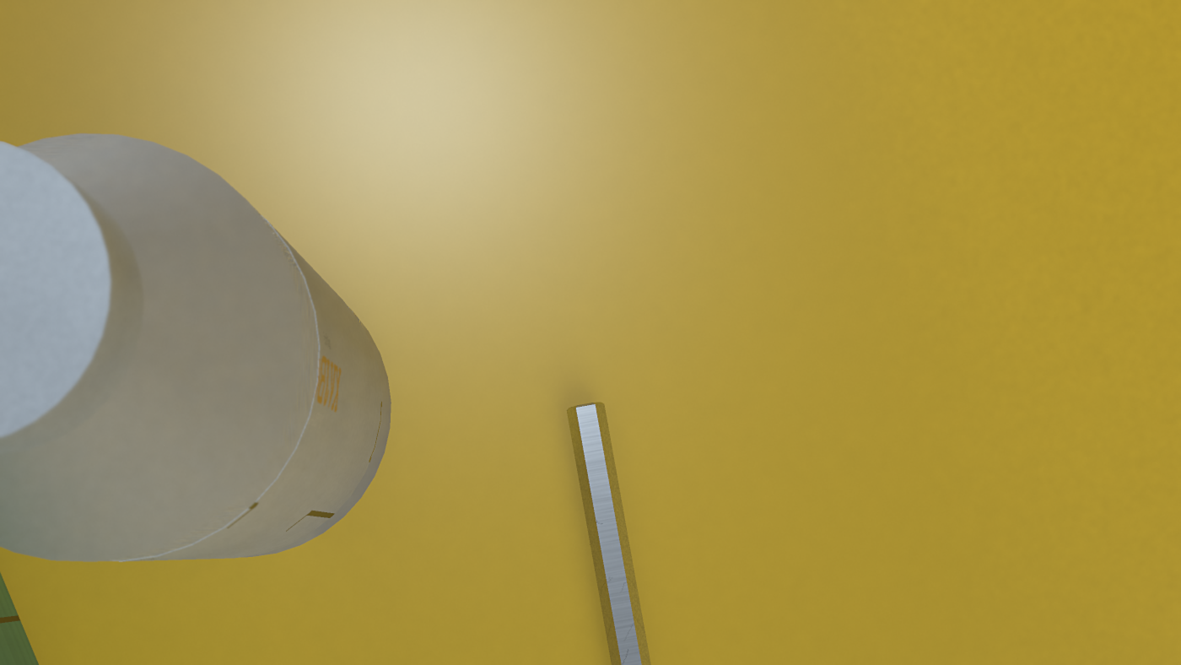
how far away is the spot at pixel (199, 258) from the camera in this shot
Measure in cm. Tell me briefly. Answer: 19.9 cm.
The spot at pixel (139, 188) and the spot at pixel (363, 354): how much farther off is the second one? Measure in cm. Tell me briefly. Answer: It's 8.1 cm deeper.
Calculate the distance from the spot at pixel (363, 354) to the spot at pixel (605, 349). Measure in cm. Tell me briefly. Answer: It comes to 5.5 cm.
What is the distance between the camera and the spot at pixel (605, 349)? Measure in cm. Tell me briefly. Answer: I'd estimate 32.0 cm.
In the actual world, the spot at pixel (199, 258) is how far from the spot at pixel (777, 614)? Measure in cm. Tell me briefly. Answer: My estimate is 15.0 cm.
Quick check: how far is the spot at pixel (139, 188) from the spot at pixel (76, 497)? Measure in cm. Tell me briefly. Answer: Approximately 3.5 cm.
Report the depth value at the spot at pixel (76, 497). Measure in cm. Tell me briefly. Answer: Its depth is about 19.7 cm.
Estimate depth: the spot at pixel (777, 614). Measure in cm. Tell me briefly. Answer: That's 31.4 cm.
